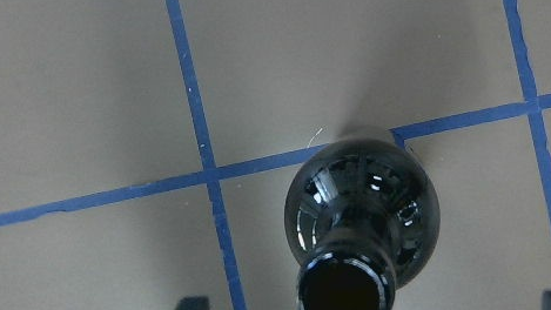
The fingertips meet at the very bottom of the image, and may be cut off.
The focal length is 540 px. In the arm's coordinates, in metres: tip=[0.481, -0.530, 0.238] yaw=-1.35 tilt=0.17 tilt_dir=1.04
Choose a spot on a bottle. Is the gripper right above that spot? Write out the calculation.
Bottle: pixel (382, 211)
Going straight down, the gripper lands at: (372, 306)
Gap right in the image ≈ 0.001 m
Gap up in the image ≈ 0.016 m
Image right, in the arm's axes = (cos(yaw), sin(yaw)) = (cos(-1.35), sin(-1.35)) = (0.219, -0.976)
Image up, in the arm's axes = (-sin(yaw), cos(yaw)) = (0.976, 0.219)
Move = gap right × image right + gap up × image up = 0.001 × (0.219, -0.976) + 0.016 × (0.976, 0.219) = (0.016, 0.003) m
New position = tip + move = (0.481, -0.530) + (0.016, 0.003) = (0.497, -0.527) m
Length of the move = √(0.016² + 0.003²) = 0.016 m
Lined up (within 0.02 m)? 0.016 < 0.02, so yes
